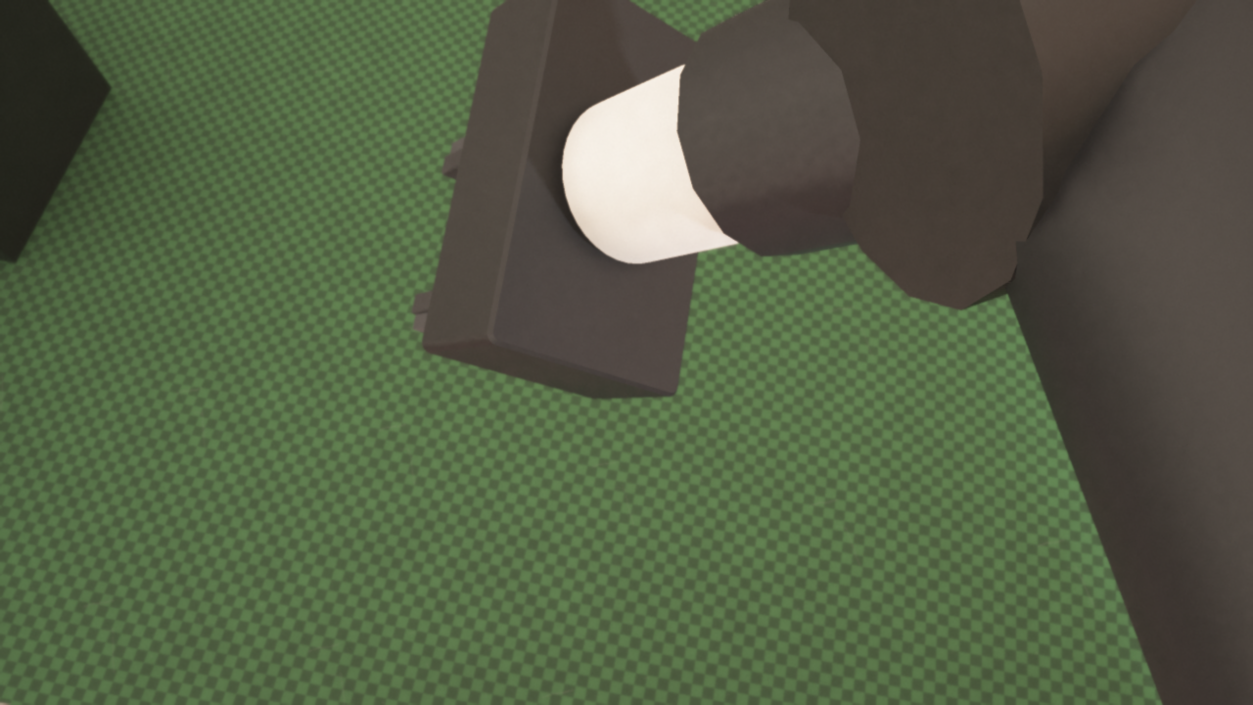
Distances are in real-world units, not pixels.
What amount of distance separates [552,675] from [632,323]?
44.36 inches

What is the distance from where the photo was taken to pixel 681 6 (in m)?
1.800

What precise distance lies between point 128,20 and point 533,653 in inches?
56.82

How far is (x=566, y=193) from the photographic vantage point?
8.68 inches

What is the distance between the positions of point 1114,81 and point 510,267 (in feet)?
0.445

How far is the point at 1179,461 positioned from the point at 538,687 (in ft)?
4.131

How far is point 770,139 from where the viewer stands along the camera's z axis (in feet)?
0.539

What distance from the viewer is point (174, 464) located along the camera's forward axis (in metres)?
1.392

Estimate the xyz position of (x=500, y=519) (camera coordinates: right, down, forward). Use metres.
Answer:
(-0.186, 0.247, 1.356)

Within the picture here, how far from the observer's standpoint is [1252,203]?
0.094 meters

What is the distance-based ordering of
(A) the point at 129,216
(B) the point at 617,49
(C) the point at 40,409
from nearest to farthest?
(B) the point at 617,49, (C) the point at 40,409, (A) the point at 129,216

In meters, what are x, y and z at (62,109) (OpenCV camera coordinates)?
(-0.975, -0.420, 1.586)

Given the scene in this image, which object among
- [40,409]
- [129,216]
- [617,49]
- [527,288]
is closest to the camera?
[527,288]

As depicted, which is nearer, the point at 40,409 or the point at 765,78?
the point at 765,78

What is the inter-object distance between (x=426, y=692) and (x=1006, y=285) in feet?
4.143

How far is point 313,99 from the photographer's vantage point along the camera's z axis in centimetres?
169.7

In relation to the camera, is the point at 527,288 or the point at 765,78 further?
the point at 527,288

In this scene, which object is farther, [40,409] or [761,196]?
[40,409]

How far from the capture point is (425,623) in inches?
50.86

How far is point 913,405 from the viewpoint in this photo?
56.56 inches

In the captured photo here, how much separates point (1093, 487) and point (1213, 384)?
0.070 ft

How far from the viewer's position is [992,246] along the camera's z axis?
125 mm

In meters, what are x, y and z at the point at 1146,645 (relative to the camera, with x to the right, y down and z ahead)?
(0.057, 0.032, 0.100)
